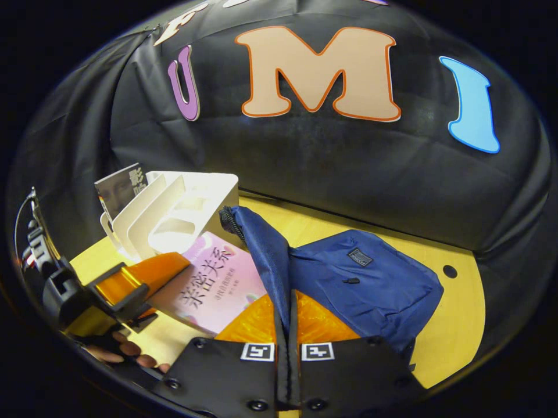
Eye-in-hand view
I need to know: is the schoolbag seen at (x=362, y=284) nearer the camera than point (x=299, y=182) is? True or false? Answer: true
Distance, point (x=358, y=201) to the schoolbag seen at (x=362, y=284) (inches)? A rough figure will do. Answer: 11 in
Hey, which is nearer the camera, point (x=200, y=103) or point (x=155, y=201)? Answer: point (x=155, y=201)
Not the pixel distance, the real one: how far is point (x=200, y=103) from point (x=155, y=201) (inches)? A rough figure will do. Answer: 14 in
